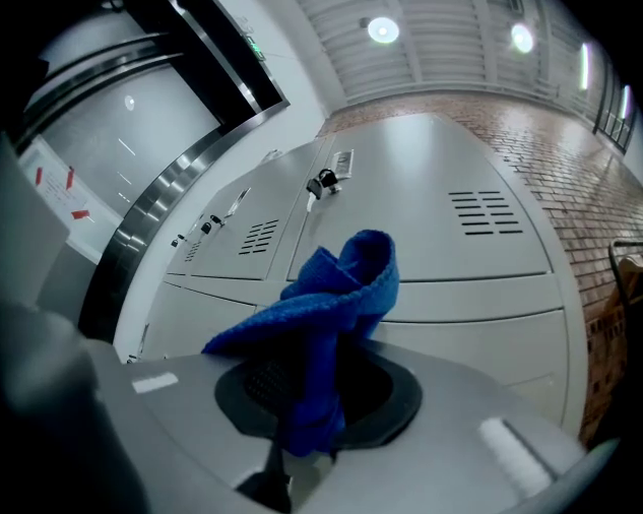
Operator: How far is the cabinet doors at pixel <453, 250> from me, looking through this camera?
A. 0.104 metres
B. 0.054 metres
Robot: A. 0.104 metres
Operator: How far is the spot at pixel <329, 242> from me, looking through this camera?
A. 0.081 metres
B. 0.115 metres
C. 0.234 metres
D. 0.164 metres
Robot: D. 0.164 metres
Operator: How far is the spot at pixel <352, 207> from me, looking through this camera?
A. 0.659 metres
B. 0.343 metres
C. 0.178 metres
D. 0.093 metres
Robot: C. 0.178 metres
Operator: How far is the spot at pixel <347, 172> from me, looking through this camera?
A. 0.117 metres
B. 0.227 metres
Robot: B. 0.227 metres
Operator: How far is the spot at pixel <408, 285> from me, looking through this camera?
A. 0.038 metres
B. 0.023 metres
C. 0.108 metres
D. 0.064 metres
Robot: C. 0.108 metres
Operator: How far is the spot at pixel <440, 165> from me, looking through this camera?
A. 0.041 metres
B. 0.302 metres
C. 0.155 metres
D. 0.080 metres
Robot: C. 0.155 metres
